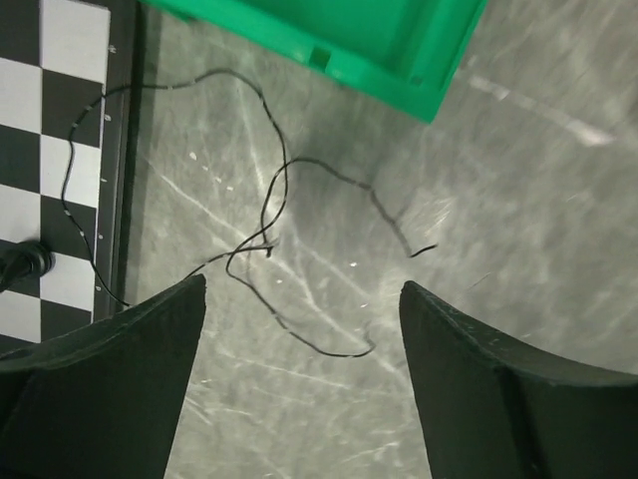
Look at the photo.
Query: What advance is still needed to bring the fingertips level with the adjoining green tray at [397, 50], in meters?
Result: 0.130 meters
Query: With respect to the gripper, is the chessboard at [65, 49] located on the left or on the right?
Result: left
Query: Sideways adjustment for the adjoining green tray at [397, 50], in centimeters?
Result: 4.7 centimeters to the right
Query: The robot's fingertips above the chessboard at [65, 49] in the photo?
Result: no
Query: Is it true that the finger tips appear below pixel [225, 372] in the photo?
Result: no
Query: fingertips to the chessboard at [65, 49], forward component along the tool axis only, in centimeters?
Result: 12.6 centimeters
